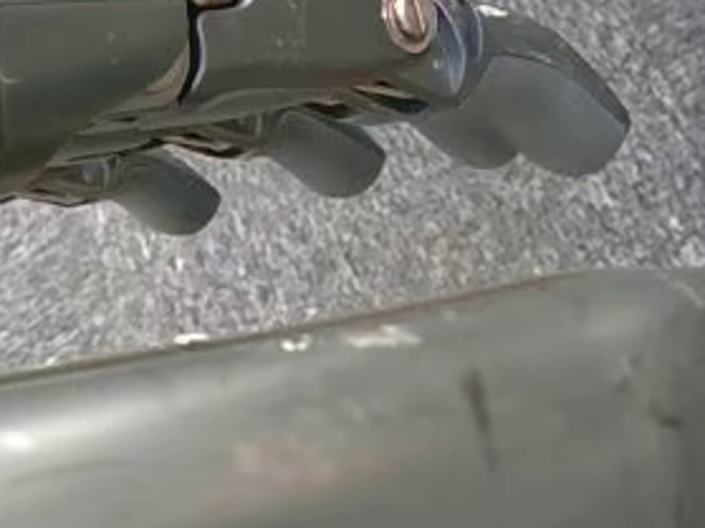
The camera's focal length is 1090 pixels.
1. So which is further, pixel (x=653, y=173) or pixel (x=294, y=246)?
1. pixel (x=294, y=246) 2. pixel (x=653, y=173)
1. pixel (x=294, y=246)
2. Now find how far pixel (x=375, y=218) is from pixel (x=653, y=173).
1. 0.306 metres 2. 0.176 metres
2. 0.176 metres
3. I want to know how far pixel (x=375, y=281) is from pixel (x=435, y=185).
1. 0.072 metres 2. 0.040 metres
1. 0.072 metres
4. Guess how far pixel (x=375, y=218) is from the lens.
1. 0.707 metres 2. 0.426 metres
1. 0.707 metres
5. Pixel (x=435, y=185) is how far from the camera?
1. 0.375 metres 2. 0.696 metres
2. 0.696 metres
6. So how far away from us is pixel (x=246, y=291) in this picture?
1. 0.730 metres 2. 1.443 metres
1. 0.730 metres
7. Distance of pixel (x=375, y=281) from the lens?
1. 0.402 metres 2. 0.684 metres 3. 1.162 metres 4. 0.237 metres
2. 0.684 metres
